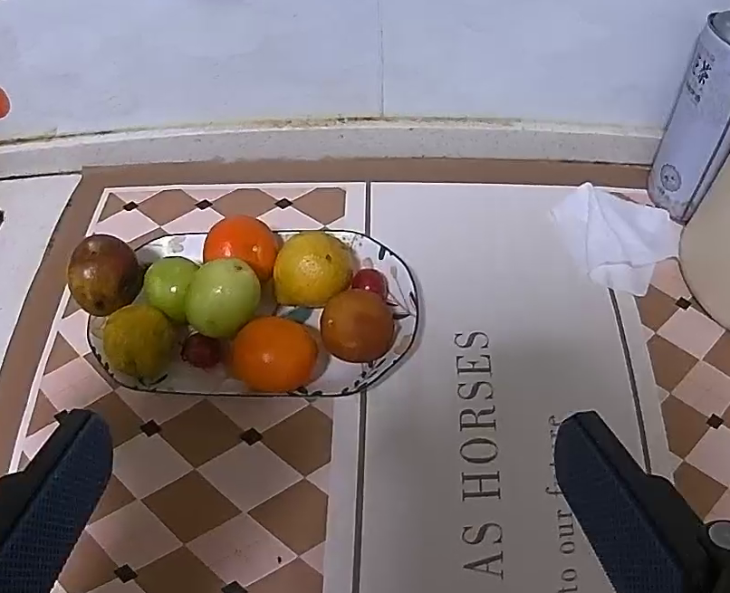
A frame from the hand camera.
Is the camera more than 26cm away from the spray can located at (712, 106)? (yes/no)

Yes

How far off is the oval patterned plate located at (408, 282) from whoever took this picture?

45.4cm

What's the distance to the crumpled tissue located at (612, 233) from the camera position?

49.9cm

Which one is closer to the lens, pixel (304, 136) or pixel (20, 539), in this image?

Pixel (20, 539)

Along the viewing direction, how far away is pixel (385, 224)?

52.5cm

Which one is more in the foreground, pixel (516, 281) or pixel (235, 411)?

Pixel (235, 411)

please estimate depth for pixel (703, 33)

39.3cm

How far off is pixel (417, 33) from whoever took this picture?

46.2cm

